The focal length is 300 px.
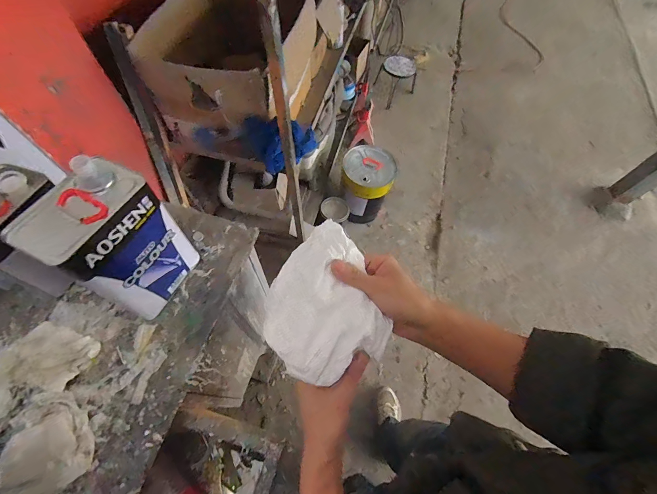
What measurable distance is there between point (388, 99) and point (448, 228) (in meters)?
0.964

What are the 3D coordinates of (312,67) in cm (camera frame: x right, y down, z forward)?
(-5.9, -67.7, 113.5)

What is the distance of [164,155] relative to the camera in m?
1.033

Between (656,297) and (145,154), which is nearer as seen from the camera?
(145,154)

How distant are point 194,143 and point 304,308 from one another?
871 millimetres

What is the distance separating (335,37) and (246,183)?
27.06 inches

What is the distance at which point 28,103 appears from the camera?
658 millimetres

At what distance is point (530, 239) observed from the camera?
1.609 m

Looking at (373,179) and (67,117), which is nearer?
(67,117)

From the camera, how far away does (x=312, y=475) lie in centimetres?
31.0

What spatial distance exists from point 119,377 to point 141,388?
0.050 metres

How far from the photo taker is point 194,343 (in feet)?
1.933

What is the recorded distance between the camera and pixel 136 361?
56.8 cm

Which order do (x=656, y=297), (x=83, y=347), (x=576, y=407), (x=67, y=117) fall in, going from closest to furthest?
(x=576, y=407) < (x=83, y=347) < (x=67, y=117) < (x=656, y=297)

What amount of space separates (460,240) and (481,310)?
1.313 feet

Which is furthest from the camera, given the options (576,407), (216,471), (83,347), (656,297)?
(656,297)

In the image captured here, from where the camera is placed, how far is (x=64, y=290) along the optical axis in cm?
61.1

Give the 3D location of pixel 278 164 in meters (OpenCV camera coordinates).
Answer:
(-0.156, -0.257, 0.939)

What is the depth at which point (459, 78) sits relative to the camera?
224.8 centimetres

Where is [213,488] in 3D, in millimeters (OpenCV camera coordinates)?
(-254, 533, 666)

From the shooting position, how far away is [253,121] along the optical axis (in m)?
0.836

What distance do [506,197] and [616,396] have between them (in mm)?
1744

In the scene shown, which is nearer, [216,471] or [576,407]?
[576,407]
